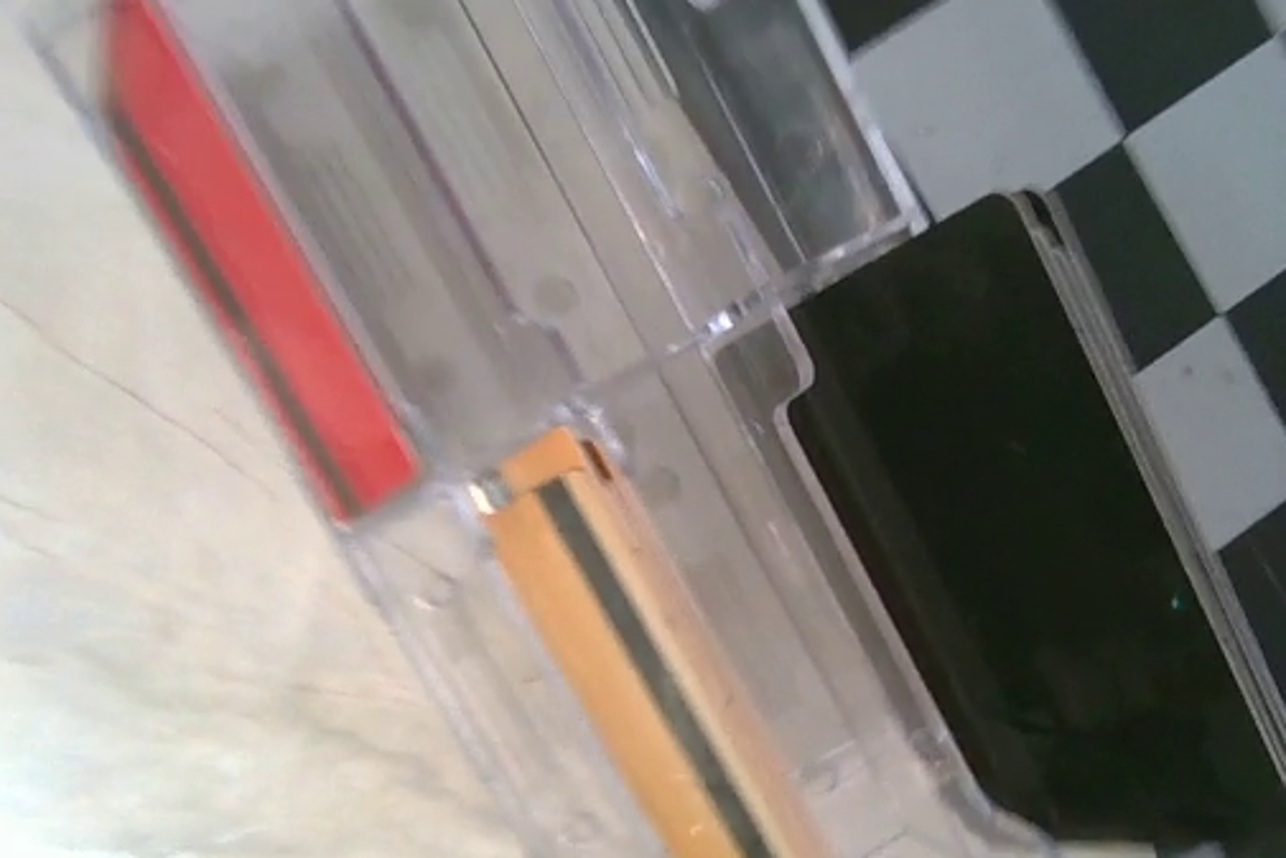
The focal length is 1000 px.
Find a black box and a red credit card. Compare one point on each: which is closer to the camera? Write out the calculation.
Black box: at (1027, 548), depth ≈ 13.0 cm
Red credit card: at (250, 294), depth ≈ 18.3 cm
Depths: 13.0 < 18.3
Answer: black box
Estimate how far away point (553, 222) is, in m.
0.210
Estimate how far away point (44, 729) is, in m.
0.203
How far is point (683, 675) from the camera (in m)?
0.151
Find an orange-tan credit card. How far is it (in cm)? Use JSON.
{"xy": [658, 701], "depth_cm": 16.0}
